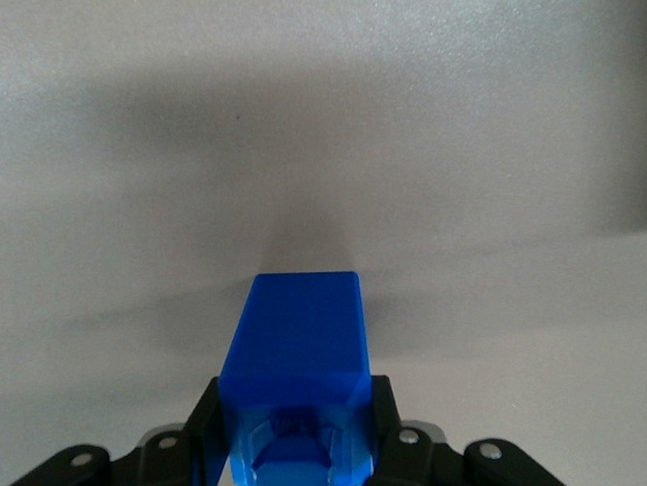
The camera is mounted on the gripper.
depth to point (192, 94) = 16.8 cm
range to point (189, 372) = 21.6 cm
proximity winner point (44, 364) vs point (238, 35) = Point (238, 35)
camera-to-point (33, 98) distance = 16.9 cm
